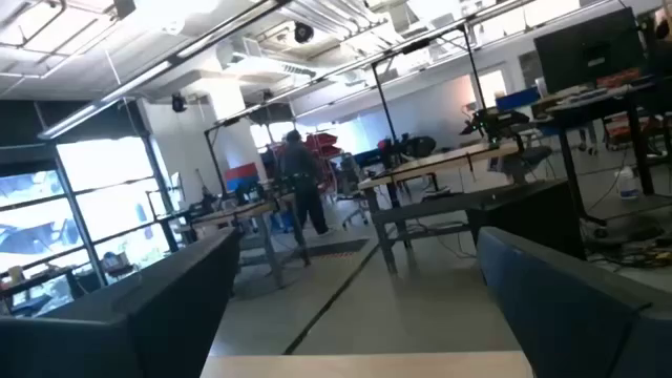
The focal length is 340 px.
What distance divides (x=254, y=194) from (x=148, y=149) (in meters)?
1.875

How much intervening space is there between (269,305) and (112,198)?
2698 millimetres

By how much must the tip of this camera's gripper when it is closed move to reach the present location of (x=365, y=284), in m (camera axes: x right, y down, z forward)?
(0.218, 0.673, 2.388)

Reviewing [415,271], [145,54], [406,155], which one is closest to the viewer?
[415,271]

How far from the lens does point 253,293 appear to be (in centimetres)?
297.0

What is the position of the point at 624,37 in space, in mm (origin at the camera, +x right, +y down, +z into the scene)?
(1942, -1021, 2264)

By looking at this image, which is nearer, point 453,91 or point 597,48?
point 597,48

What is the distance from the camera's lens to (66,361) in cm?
4.6

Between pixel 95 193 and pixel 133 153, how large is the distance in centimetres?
65.9

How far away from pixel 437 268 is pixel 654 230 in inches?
52.81

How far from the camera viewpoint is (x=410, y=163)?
2540mm

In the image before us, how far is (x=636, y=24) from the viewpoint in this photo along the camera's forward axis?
224.6 centimetres

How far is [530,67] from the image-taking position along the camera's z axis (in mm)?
3640

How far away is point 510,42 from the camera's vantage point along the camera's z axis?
11.926 ft

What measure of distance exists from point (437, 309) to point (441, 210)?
65.1cm

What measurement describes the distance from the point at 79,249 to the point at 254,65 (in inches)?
115.62

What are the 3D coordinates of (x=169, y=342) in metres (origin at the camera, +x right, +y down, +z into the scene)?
(-0.034, 0.031, 0.069)

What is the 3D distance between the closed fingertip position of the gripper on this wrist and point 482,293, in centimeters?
205.8

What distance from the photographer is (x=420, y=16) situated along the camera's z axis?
4.099 m

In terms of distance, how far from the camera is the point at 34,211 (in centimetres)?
361.5

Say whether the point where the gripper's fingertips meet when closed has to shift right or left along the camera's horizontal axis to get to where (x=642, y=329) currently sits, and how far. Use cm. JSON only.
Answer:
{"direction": "right", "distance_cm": 4.2}

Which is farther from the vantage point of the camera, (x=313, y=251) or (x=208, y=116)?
(x=208, y=116)

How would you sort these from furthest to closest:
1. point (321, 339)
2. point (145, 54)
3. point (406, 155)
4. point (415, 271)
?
point (145, 54) → point (406, 155) → point (415, 271) → point (321, 339)

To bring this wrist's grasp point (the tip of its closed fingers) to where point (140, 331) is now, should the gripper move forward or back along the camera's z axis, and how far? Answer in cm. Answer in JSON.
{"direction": "back", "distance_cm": 4.9}

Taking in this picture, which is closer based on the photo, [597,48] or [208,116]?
[597,48]

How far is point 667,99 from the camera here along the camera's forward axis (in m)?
2.244

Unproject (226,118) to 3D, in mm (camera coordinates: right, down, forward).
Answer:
(-1456, -960, 4571)
